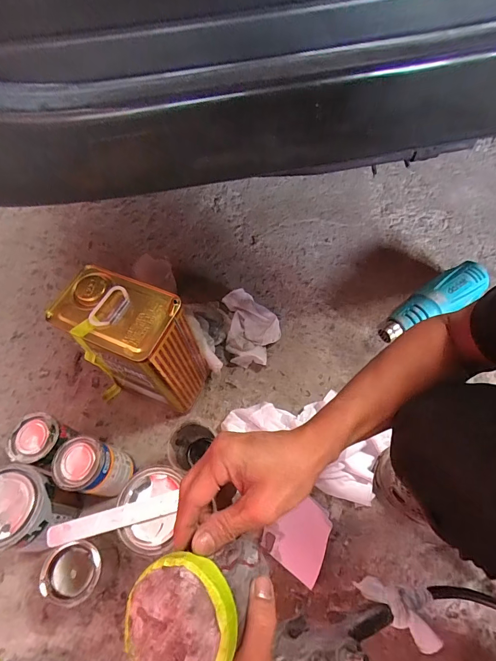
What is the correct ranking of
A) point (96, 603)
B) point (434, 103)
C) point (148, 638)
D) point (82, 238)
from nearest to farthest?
1. point (148, 638)
2. point (434, 103)
3. point (96, 603)
4. point (82, 238)

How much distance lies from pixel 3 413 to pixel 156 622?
0.58 metres

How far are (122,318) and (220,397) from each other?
269mm

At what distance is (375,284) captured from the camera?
77.2 cm

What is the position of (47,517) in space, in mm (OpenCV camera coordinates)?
(-277, 259, 487)

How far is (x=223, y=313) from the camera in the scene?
0.74m

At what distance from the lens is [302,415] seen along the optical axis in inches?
24.36

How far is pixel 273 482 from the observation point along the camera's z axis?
267 mm

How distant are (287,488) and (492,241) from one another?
2.647ft

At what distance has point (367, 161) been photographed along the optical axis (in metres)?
0.52

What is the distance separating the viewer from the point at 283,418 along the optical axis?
23.71 inches

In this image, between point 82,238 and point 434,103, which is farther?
point 82,238

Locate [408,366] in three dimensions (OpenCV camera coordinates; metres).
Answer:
(0.157, 0.035, 0.344)

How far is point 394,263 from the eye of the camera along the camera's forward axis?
2.605 feet

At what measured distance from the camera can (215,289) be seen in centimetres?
78.3

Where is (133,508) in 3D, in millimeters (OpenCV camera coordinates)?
(-149, 232, 459)

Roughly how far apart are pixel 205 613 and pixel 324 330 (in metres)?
0.55

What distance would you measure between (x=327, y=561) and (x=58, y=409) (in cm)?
53.6

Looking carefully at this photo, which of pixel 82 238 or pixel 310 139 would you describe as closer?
pixel 310 139

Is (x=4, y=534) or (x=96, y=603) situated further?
(x=96, y=603)

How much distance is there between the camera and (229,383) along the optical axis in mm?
671

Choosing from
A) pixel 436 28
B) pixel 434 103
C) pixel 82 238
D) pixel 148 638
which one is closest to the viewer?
pixel 148 638

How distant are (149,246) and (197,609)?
743 mm
